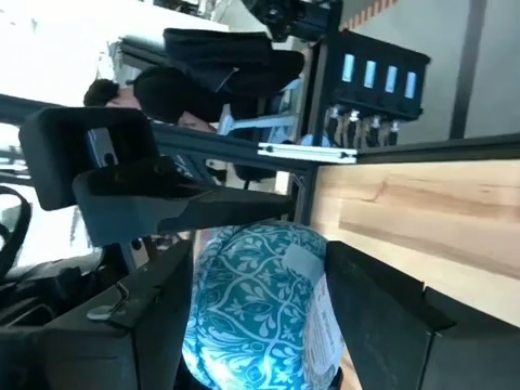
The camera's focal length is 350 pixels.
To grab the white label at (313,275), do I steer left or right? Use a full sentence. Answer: With the gripper as reference, the white label at (313,275) sits to the right.
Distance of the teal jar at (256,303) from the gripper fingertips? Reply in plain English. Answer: Straight-line range from the fingertips to the teal jar at (256,303): 17 millimeters.
